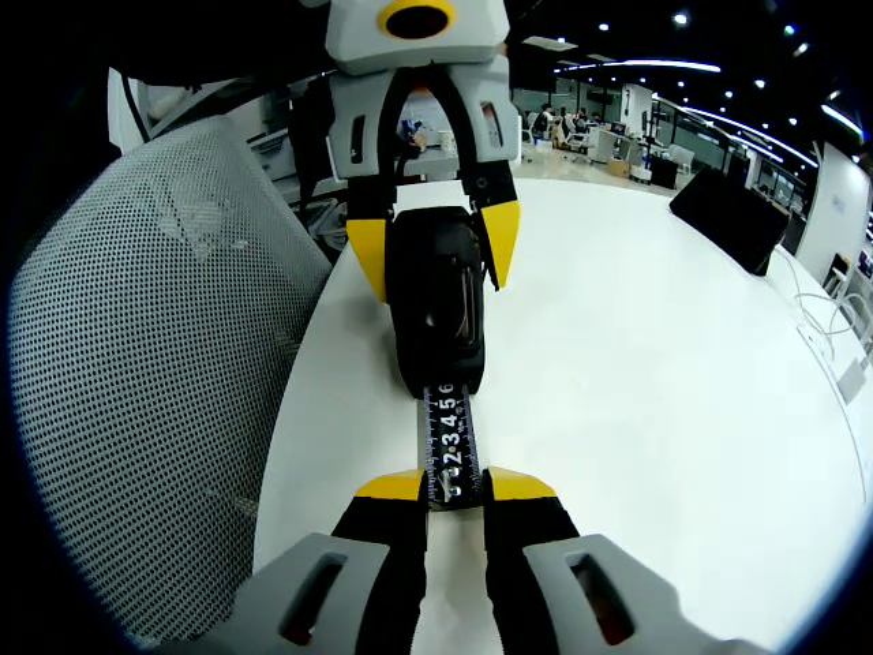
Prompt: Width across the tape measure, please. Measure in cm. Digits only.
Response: 2.2

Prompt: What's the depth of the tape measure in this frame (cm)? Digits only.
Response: 12.4

